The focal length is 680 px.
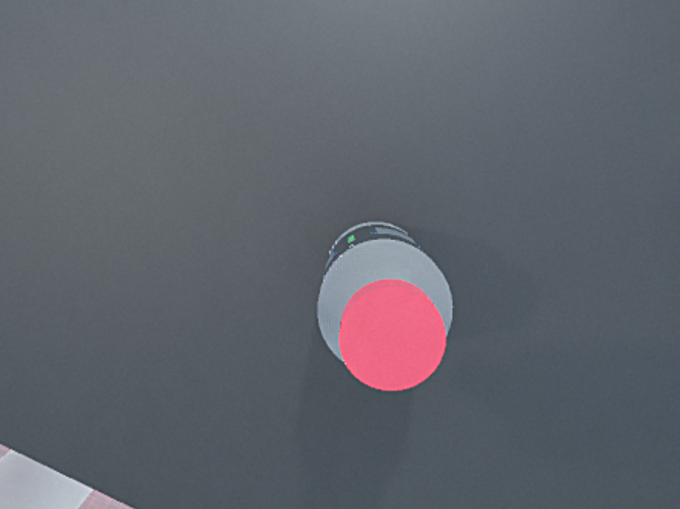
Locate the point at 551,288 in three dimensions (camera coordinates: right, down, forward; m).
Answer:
(0.100, 0.016, 0.315)

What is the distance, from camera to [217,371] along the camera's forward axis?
322mm

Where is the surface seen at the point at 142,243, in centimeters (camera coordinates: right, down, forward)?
(-9.0, -0.5, 31.5)

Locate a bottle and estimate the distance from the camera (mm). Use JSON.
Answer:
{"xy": [386, 309], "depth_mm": 189}

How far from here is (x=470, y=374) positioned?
1.052ft

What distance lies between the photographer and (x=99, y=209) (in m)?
0.313

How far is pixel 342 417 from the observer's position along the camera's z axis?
324 millimetres

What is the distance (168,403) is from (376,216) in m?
0.132

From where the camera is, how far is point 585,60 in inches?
11.87

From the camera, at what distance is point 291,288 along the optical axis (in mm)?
317

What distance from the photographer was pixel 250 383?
1.059 feet

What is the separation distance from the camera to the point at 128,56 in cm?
30.4
